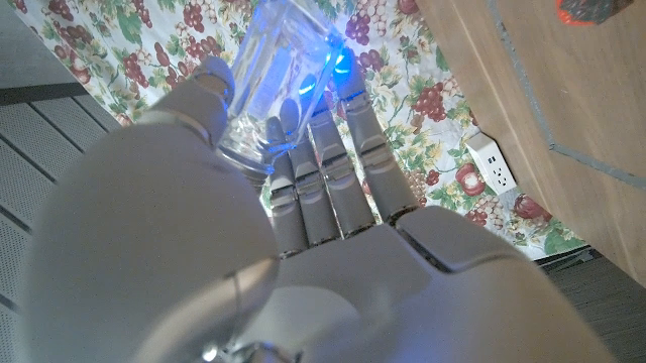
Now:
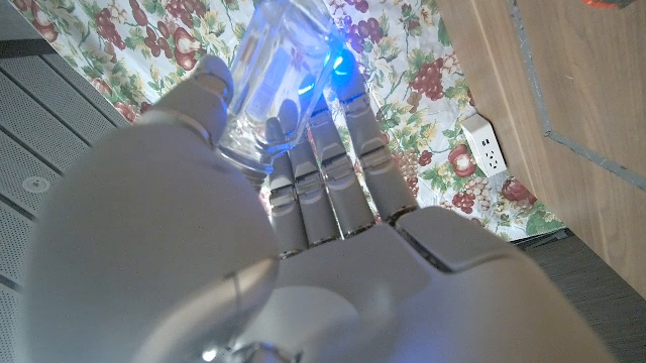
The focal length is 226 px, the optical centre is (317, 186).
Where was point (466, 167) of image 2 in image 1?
[475, 186]
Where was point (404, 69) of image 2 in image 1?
[405, 93]
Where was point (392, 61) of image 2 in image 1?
[393, 86]
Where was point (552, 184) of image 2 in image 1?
[564, 197]
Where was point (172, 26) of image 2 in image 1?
[190, 65]
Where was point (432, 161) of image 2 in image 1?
[440, 181]
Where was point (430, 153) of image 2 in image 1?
[437, 173]
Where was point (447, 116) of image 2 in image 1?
[451, 136]
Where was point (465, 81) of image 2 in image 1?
[466, 102]
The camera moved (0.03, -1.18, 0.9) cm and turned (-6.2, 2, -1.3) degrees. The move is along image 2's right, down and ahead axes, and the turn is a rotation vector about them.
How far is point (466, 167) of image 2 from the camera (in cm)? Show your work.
In image 1: (475, 186)
Lens distortion: small
With the camera's turn undone = (475, 186) rotated by (6.2, -2, 1.3) degrees = (465, 165)
Disparity in y = 165 - 167 = -2 px, too small to triangulate
Estimated depth ≈ 64.5 cm
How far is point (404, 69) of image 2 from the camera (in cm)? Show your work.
In image 1: (405, 93)
Lens distortion: small, but non-square pixels can throw off triangulation
Estimated depth ≈ 54.6 cm
